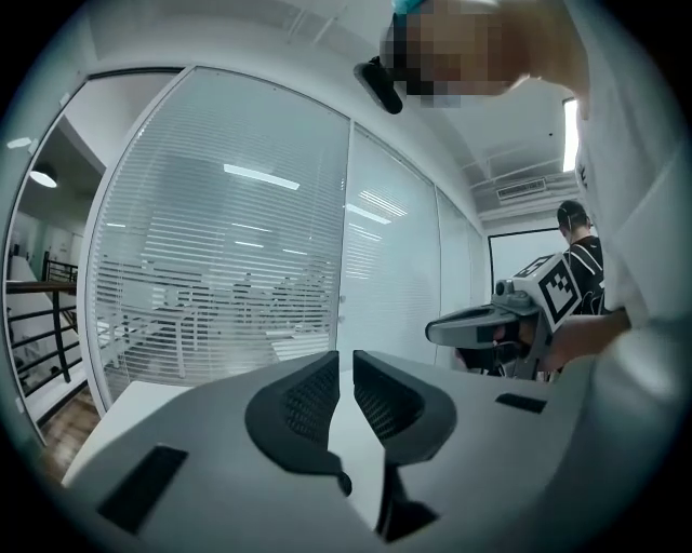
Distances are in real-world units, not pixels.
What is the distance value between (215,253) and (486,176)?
12.497 ft

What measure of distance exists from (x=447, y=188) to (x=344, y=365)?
1950 millimetres

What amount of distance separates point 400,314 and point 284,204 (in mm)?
881

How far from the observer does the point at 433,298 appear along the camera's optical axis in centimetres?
121.0

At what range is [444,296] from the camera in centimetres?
133.1

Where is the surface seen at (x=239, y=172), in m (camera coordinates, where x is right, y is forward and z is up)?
(-0.409, 0.491, 0.398)

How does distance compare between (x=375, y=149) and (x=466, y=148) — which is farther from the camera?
(x=466, y=148)

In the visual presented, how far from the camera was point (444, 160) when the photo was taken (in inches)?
61.89

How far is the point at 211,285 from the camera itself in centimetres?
47.1

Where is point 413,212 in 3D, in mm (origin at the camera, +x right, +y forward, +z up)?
(473, 1073, 461)

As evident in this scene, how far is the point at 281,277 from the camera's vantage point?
60.8cm

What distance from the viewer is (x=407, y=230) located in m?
1.022

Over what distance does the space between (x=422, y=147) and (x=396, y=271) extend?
4.408 feet

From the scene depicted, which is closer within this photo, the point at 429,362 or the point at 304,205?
the point at 304,205

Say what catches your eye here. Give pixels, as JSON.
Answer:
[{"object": "glass partition", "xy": [239, 239]}]

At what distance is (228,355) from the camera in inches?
19.44

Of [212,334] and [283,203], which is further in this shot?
[283,203]

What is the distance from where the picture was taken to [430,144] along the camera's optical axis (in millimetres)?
1398
